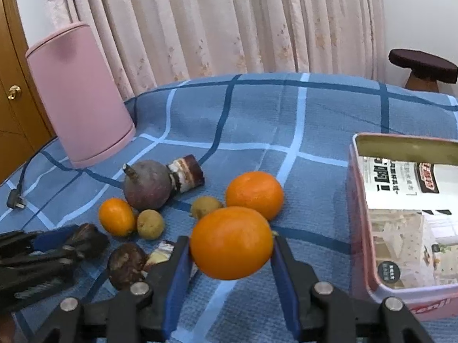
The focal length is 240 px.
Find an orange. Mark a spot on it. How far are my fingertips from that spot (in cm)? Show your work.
Where the fingertips would meet: at (231, 248), depth ≈ 12.9 cm
Orange: at (231, 244), depth ≈ 10.3 cm
Forward = object depth - fingertip depth = 10.3 - 12.9 = -2.6 cm
Right of the fingertips ≈ 0.0 cm
Down from the fingertips ≈ -1.0 cm
Straight-line distance = √(forward² + right² + down²) = √((-2.6)² + 0.0² + (-1.0)²) = 2.8 cm
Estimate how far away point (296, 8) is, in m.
1.096
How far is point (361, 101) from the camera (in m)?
0.247
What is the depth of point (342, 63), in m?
1.561
